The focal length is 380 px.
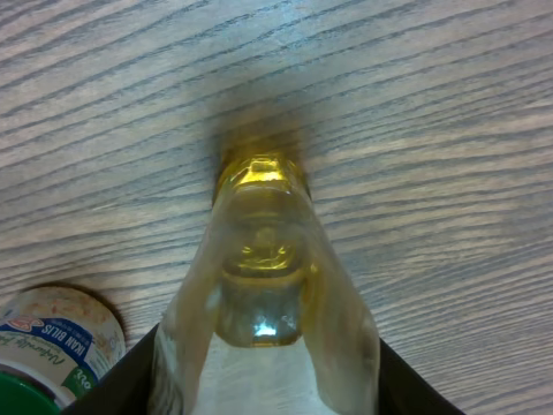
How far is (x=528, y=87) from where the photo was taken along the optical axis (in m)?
0.172

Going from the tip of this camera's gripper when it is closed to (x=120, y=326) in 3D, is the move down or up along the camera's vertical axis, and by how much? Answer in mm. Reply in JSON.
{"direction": "down", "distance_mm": 30}

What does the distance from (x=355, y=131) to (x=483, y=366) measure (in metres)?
0.157

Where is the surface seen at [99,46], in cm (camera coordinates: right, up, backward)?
(-7.7, 7.0, -16.0)

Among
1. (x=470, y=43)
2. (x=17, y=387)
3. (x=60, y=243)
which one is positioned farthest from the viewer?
(x=60, y=243)

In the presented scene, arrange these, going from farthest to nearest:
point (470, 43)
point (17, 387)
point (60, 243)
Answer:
point (60, 243), point (470, 43), point (17, 387)

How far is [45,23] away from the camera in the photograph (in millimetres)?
157

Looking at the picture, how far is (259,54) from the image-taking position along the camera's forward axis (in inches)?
6.43

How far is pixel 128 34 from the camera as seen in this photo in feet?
0.522

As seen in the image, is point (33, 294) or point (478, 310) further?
point (478, 310)

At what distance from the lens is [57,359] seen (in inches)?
5.85

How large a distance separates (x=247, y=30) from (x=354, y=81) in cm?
5.2

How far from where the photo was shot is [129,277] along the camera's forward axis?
0.192 m

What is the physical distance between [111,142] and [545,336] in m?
0.255

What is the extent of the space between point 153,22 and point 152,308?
0.456 ft

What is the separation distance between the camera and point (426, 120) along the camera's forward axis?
174mm

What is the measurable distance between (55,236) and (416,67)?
190 millimetres

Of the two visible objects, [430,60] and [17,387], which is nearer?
[17,387]

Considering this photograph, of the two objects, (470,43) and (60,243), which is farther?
(60,243)

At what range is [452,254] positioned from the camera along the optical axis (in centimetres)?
19.5

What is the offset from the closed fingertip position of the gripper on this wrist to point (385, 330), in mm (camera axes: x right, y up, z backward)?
(61, -33, -112)

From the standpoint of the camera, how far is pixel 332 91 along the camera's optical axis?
16.9cm

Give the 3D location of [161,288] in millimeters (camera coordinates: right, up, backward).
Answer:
(-60, -42, -195)

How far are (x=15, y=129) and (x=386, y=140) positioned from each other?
172mm

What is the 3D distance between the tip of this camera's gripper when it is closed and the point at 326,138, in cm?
10.7

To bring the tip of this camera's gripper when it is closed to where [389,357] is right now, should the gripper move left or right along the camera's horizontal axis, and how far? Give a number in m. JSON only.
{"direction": "right", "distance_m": 0.023}

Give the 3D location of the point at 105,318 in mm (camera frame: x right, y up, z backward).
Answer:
(-86, -56, -186)
